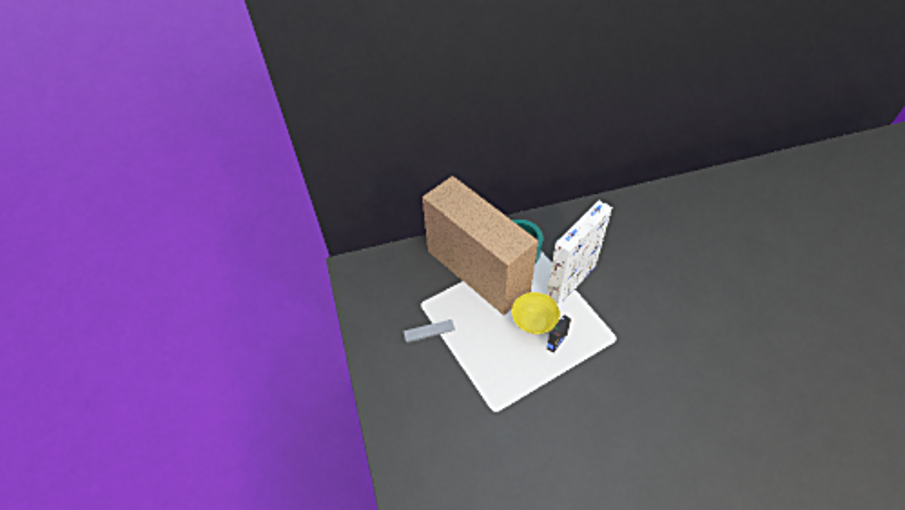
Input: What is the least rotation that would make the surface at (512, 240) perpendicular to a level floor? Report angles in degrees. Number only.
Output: 90
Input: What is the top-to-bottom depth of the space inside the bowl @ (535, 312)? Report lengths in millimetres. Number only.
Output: 33
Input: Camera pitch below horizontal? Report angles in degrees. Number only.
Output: 53
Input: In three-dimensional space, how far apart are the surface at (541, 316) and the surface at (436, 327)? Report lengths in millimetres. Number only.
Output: 211
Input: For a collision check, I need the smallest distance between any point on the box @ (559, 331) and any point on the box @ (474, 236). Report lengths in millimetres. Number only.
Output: 102
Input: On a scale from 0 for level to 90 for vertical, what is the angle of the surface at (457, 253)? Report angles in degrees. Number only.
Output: 90
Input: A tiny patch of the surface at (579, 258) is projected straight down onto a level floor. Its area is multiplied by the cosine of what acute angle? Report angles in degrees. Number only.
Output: 90
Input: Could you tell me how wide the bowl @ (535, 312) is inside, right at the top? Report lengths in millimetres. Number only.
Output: 92
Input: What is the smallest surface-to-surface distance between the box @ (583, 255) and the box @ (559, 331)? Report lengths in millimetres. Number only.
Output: 55
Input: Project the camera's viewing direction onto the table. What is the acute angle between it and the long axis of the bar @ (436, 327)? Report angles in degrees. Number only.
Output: 77
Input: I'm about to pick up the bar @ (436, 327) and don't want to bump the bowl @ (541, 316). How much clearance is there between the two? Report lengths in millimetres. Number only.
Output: 115
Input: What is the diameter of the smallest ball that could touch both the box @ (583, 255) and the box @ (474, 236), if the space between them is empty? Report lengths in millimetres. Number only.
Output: 34
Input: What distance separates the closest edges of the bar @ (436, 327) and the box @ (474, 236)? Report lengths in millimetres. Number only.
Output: 82
